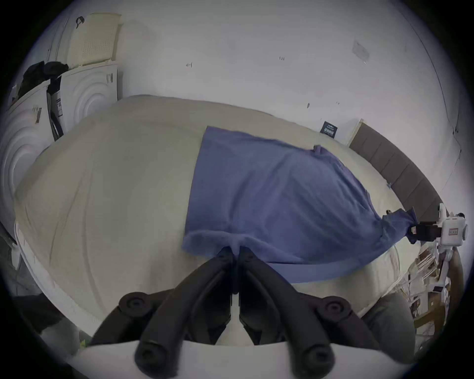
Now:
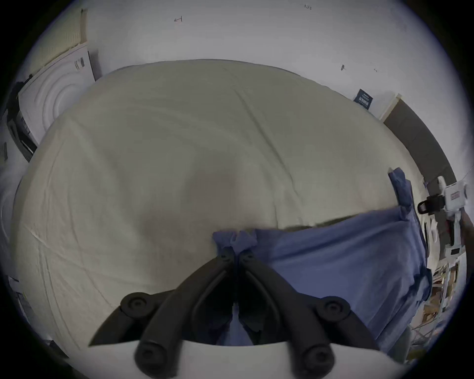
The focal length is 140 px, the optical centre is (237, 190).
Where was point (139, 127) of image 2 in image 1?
[175, 133]
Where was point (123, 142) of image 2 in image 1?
[167, 137]
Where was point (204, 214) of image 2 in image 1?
[204, 159]
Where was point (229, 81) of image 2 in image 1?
[219, 119]
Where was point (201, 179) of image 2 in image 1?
[204, 151]
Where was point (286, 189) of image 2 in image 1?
[237, 158]
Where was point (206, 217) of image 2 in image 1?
[205, 160]
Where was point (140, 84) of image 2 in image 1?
[165, 113]
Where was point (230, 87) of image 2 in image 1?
[219, 123]
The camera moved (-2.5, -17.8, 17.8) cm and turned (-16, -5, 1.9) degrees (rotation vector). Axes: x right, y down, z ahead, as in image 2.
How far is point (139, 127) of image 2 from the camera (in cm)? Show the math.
In image 1: (175, 133)
Lens distortion: too large to triangulate
Estimated depth: about 15.8 cm
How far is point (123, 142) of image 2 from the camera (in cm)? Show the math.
In image 1: (167, 137)
Lens distortion: too large to triangulate
Estimated depth: about 14.2 cm
